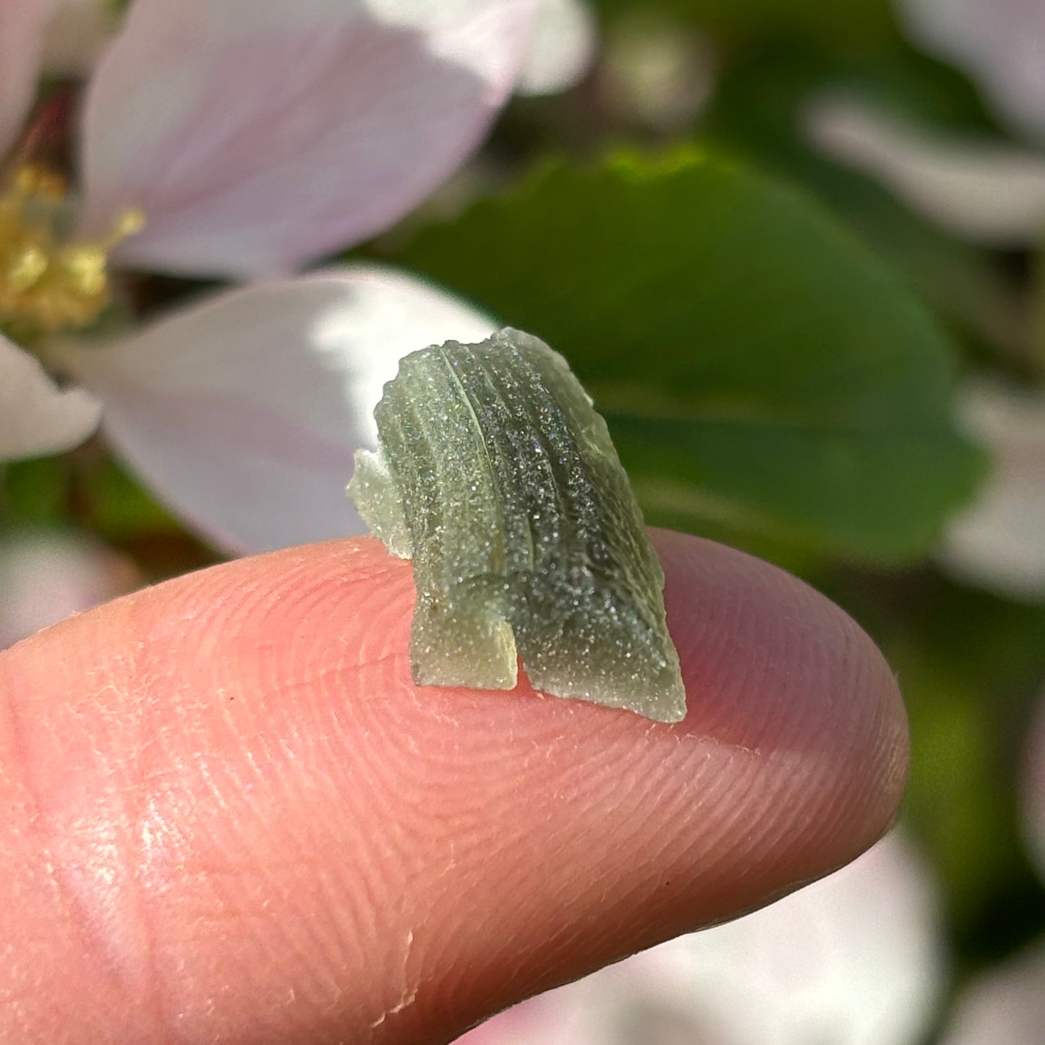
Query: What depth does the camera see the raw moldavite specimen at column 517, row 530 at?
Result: Somewhere near 68 mm.
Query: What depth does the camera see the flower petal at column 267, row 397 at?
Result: Somewhere near 76 mm.
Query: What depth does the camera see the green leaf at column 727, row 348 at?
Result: Somewhere near 86 mm.
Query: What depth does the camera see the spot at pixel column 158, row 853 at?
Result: Somewhere near 66 mm.
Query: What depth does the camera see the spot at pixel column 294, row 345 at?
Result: Somewhere near 75 mm.
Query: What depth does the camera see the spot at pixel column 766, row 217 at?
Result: Somewhere near 84 mm.
